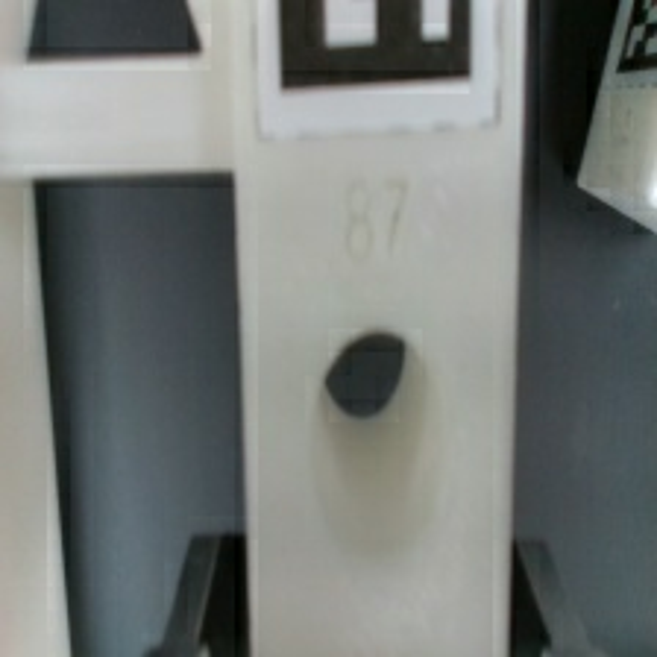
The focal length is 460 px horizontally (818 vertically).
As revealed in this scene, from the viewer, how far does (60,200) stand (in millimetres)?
147

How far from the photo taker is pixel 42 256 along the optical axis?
149mm

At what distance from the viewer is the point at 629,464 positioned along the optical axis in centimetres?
16.0

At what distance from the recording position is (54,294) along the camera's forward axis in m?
0.15

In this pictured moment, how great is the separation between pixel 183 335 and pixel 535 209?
11.6cm

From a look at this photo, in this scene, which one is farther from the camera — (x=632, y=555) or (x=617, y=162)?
(x=632, y=555)

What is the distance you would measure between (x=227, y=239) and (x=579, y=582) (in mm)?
139

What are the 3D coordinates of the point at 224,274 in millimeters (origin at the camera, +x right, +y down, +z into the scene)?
(-35, -9, 150)

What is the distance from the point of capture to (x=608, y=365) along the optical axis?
156 mm

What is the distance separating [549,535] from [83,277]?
0.17 meters

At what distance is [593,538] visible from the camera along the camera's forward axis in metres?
0.16

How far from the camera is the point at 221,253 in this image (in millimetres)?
149

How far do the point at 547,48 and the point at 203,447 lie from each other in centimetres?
13.1

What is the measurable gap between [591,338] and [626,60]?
5.0cm

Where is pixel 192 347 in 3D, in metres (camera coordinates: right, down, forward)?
(-0.046, 0.005, 0.152)

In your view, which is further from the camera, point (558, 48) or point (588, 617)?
point (588, 617)

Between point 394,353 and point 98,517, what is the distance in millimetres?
106

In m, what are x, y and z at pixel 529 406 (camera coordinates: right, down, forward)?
(0.066, 0.016, 0.157)

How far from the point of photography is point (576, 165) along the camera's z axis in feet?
0.48

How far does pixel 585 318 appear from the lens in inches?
6.04
